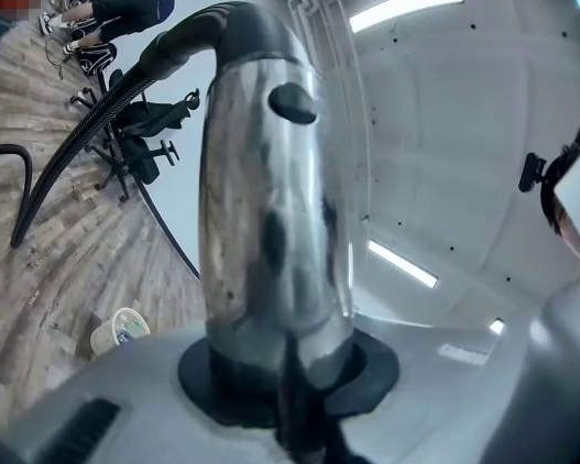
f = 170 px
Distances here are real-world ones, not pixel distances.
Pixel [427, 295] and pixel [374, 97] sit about 371 cm from each other.
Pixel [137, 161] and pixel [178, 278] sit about 156 cm from each other.
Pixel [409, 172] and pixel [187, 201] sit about 347 cm from each other.
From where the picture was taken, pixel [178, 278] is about 195 cm away.
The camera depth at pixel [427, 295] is 271 cm.
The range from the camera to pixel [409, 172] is 232 cm.
